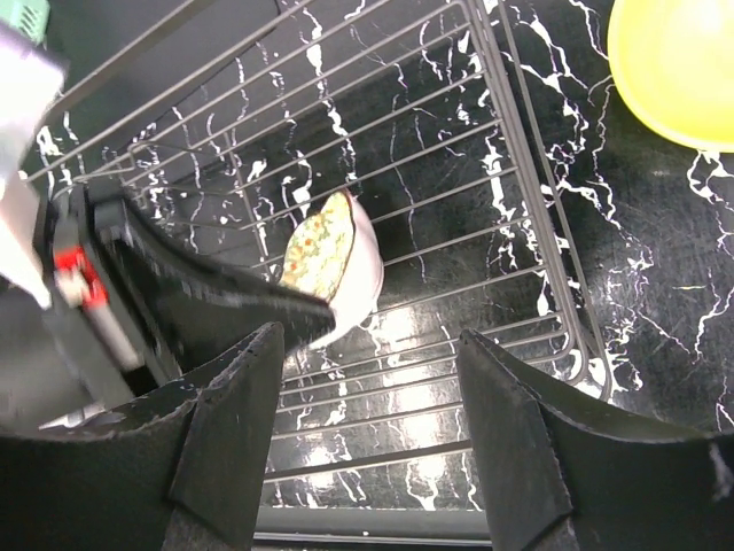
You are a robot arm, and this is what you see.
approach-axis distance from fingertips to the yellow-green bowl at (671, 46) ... 6.0 inches
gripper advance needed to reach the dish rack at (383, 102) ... 8.5 inches
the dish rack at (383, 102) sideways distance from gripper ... Right 0.4 inches
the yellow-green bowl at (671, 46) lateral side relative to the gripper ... Right
